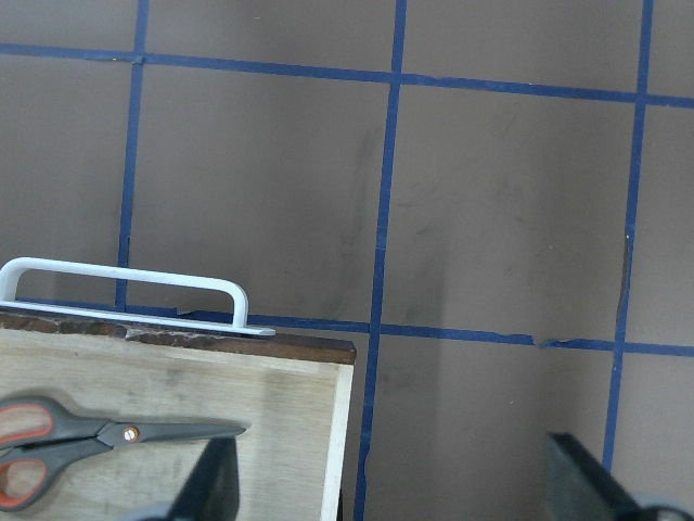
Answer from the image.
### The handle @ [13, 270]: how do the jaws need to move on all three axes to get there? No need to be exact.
You'd move 24 centimeters left, 4 centimeters up and 18 centimeters forward.

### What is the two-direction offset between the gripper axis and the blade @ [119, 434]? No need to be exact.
The in-plane displacement from the gripper axis to the blade @ [119, 434] amounts to 18 centimeters left and 8 centimeters down.

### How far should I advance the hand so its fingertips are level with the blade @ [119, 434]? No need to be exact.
About 19 centimeters, forward only.

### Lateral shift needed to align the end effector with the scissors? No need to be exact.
Maybe 23 centimeters left.

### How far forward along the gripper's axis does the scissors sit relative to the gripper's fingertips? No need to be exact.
19 centimeters or so.

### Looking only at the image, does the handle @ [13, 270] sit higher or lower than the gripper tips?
In the image, the handle @ [13, 270] appears higher than the gripper tips.

